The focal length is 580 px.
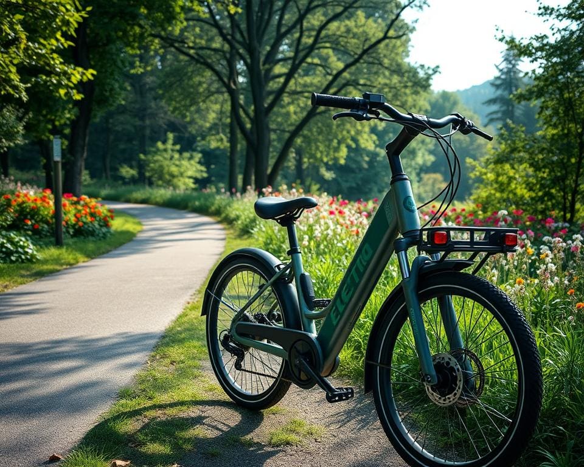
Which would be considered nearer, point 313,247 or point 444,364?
point 444,364

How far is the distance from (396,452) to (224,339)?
138 centimetres

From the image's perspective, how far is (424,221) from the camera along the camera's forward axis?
10.8 m

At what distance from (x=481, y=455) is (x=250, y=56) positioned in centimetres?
2127

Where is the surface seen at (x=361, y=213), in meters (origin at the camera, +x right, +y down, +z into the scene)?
(1.26, -0.37, 10.69)

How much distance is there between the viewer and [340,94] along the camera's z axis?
84.3ft

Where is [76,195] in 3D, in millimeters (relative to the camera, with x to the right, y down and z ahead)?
(-6241, -1103, 16953)

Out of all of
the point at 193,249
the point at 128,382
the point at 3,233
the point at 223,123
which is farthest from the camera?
the point at 223,123

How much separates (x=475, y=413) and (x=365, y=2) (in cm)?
2227

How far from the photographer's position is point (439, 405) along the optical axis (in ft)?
9.23

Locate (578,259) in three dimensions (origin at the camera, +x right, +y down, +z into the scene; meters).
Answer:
(2.31, 0.21, 4.70)

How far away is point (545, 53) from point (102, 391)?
29.1 ft

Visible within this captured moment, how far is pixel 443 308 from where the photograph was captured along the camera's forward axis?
8.48 feet

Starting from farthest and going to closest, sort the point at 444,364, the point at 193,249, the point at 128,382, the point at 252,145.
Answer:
the point at 252,145 > the point at 193,249 > the point at 128,382 > the point at 444,364

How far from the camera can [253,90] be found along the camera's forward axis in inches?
899

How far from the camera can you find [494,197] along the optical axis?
12055 millimetres

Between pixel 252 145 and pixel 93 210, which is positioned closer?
pixel 93 210

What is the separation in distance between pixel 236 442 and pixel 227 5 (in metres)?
15.9

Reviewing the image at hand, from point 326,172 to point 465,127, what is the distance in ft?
144

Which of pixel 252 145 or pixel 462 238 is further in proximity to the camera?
pixel 252 145

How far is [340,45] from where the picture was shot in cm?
2317

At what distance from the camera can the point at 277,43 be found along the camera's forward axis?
23688 mm

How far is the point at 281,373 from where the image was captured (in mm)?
3453
